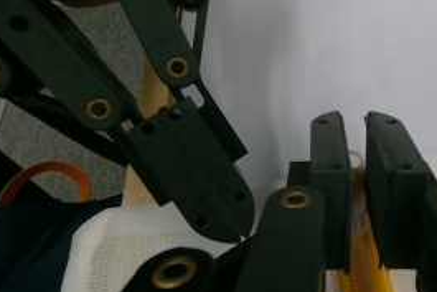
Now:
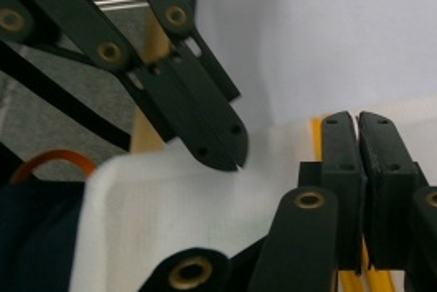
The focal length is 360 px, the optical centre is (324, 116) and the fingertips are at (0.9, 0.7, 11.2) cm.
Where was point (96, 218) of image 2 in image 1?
[80, 281]
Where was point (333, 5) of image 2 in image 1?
[352, 38]
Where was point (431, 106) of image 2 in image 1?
out of view
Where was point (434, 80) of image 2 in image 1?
out of view
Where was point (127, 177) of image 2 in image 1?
[117, 232]
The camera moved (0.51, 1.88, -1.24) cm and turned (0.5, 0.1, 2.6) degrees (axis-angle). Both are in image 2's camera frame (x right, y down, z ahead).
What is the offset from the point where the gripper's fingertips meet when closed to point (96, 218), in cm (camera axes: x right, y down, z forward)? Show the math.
Same point in image 1: (80, 281)
Lens distortion: small
Corrected for the turn = (80, 281) rotated by (-0.5, -0.1, -2.6) degrees = (86, 296)
Parallax in y = 296 - 218 = 78 px
Pixels from centre = 296 - 116 = 180 px
Depth = (focal length * move down - pixels from centre * move ahead) / parallax = (360 * 1.88 - 180 * (-1.24)) / 78 = (676.8 - (-223.2)) / 78 = 900 / 78 = 11.5 cm
Right of the camera = (x - centre x) * depth / focal length = (96 - 324) * 11.5 / 360 = -7.3 cm
Down from the camera = (y - centre y) * depth / focal length = (218 - 116) * 11.5 / 360 = 3.3 cm
Offset = (right, down, depth) - fingertips = (-7.3, 3.3, 11.5) - (0.9, 0.7, 11.2) = (-8.2, 2.6, 0.3) cm
Is that point where the fingertips would close? no
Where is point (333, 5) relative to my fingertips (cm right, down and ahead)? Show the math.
Same point in image 1: (352, 38)
Lens distortion: small
Corrected for the turn = (352, 38) rotated by (-0.5, -0.1, -2.6) degrees = (348, 40)
Parallax in y = 40 - 5 = 35 px
Pixels from centre = 40 - 116 = -76 px
Depth = (focal length * move down - pixels from centre * move ahead) / parallax = (360 * 1.88 - (-76) * (-1.24)) / 35 = (676.8 - 94.24) / 35 = 582.56 / 35 = 16.6 cm
Right of the camera = (x - centre x) * depth / focal length = (333 - 324) * 16.6 / 360 = 0.4 cm
Down from the camera = (y - centre y) * depth / focal length = (5 - 116) * 16.6 / 360 = -5.1 cm
Offset = (right, down, depth) - fingertips = (0.4, -5.1, 16.6) - (0.9, 0.7, 11.2) = (-0.5, -5.8, 5.4) cm
Is that point where the fingertips would close? no
